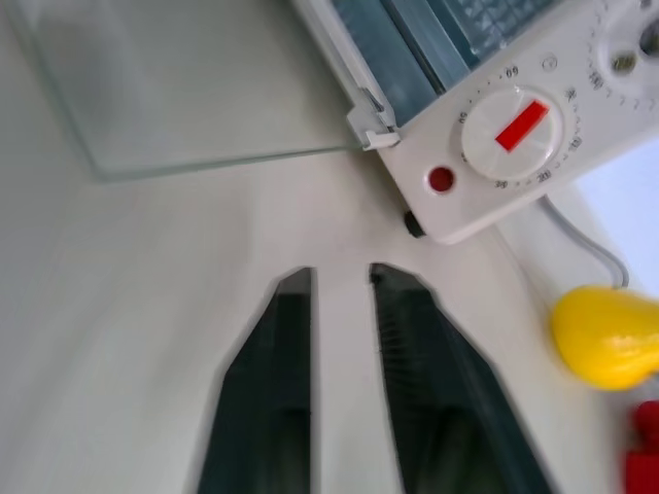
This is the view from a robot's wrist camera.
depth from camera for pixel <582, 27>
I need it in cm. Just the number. 16
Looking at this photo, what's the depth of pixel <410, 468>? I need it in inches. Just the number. 3
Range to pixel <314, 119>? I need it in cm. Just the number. 23
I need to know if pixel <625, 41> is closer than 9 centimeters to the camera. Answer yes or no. no
